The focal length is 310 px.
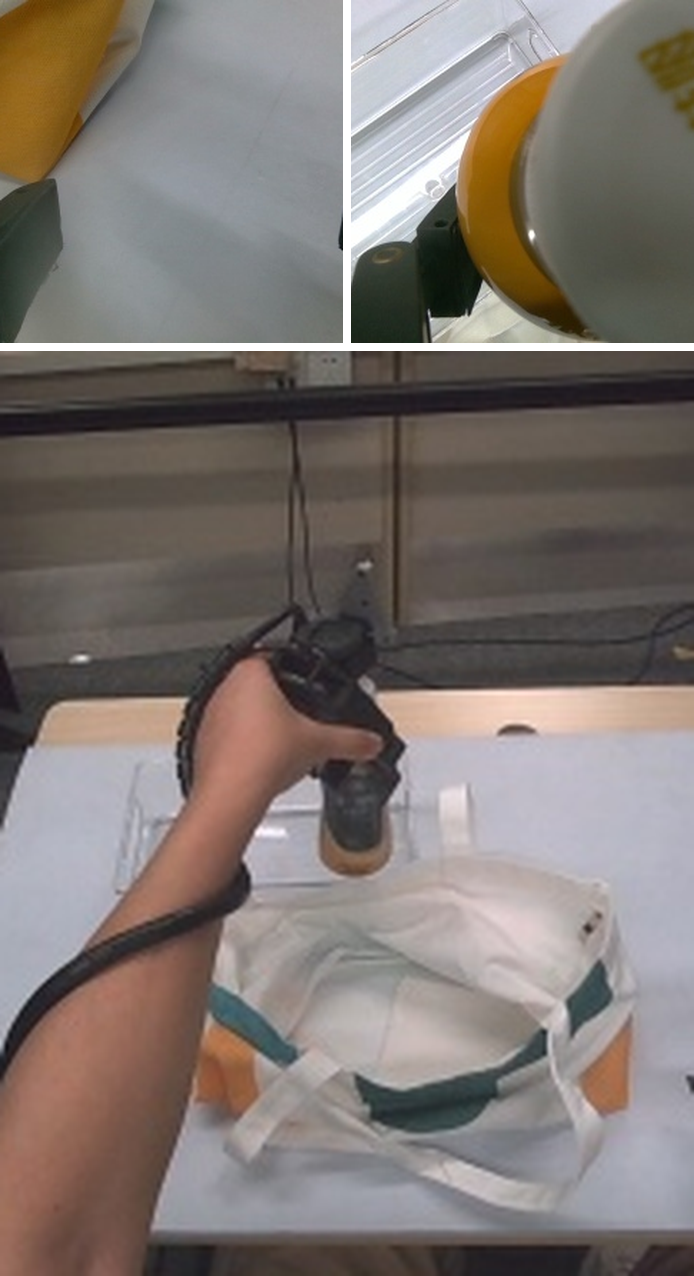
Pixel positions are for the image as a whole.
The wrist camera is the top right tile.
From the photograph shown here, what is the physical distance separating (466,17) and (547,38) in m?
0.069

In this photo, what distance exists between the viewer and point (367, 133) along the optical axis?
266 mm

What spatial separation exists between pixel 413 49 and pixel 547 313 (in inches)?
9.81

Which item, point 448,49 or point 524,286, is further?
point 448,49

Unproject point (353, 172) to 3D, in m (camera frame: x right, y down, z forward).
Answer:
(-0.136, 0.001, 0.267)

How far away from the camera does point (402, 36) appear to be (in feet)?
0.866

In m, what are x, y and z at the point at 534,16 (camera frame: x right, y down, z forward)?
(0.011, -0.131, 0.262)

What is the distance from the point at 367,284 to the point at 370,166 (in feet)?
0.710

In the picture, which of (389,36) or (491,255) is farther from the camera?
(389,36)

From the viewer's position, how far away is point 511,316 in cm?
18.8

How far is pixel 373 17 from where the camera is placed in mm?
264

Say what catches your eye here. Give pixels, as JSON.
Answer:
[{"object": "bottle", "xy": [653, 177]}, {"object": "clear tray", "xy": [376, 143]}]

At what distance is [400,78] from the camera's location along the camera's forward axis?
264 mm

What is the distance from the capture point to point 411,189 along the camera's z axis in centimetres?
26.7

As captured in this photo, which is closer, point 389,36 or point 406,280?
point 406,280

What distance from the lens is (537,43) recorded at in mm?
260

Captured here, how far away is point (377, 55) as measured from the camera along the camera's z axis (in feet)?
0.867

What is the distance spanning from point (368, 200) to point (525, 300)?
0.743 feet
